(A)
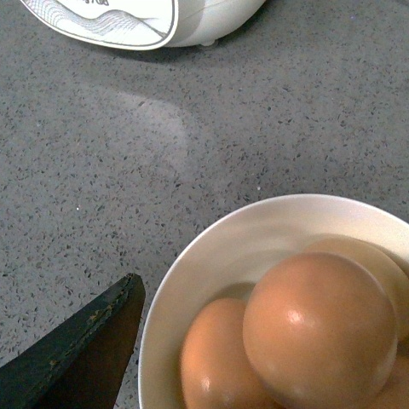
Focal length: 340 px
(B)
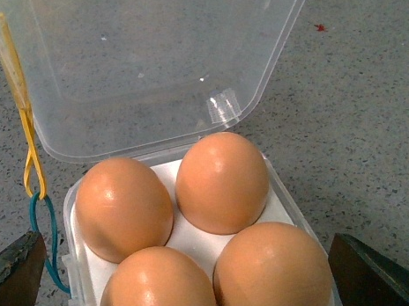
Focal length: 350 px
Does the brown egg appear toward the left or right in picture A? right
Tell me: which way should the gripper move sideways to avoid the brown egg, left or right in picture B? left
